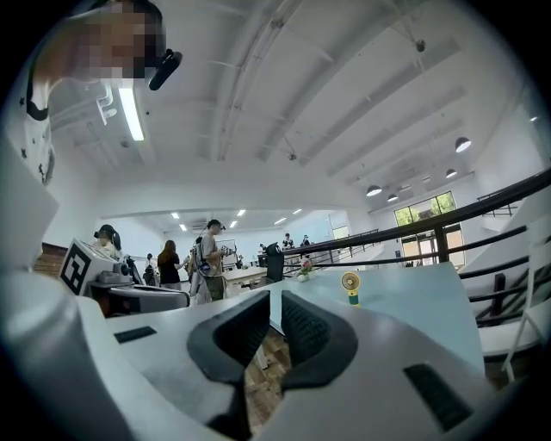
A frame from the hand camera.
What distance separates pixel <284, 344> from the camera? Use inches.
43.9 inches
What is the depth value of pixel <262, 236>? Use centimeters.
496.2 centimeters
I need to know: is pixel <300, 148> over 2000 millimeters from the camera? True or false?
True
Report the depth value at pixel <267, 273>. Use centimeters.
174.0 centimeters
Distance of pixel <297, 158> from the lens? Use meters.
3.537 meters
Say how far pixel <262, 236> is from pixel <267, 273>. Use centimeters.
325.4 centimeters
